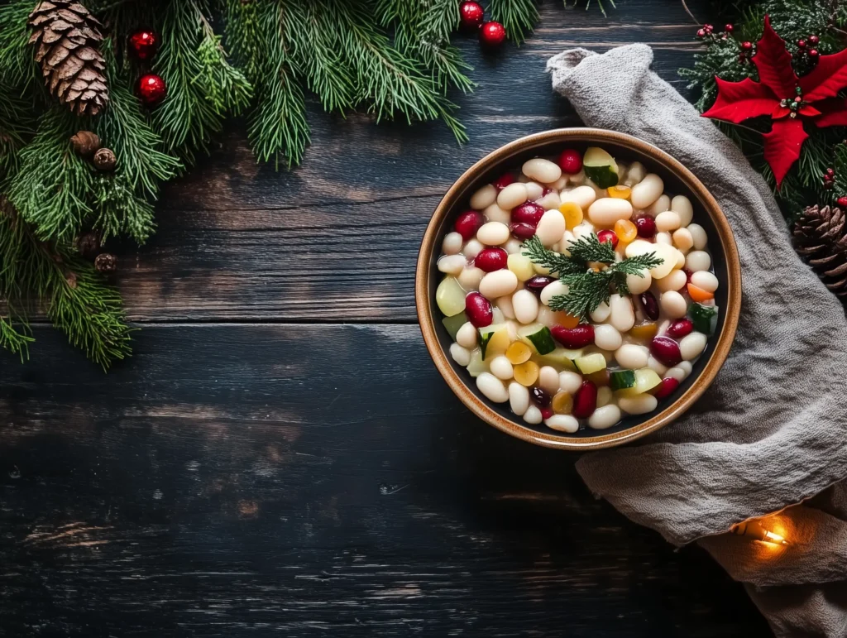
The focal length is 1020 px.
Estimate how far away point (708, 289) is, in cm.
52.7
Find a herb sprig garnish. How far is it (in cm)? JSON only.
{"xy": [586, 275], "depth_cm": 51.1}
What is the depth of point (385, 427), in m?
0.600
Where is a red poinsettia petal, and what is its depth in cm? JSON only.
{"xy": [774, 63], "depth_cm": 52.6}
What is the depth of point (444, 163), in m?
0.589
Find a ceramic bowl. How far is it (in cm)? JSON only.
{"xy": [674, 186], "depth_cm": 53.5}
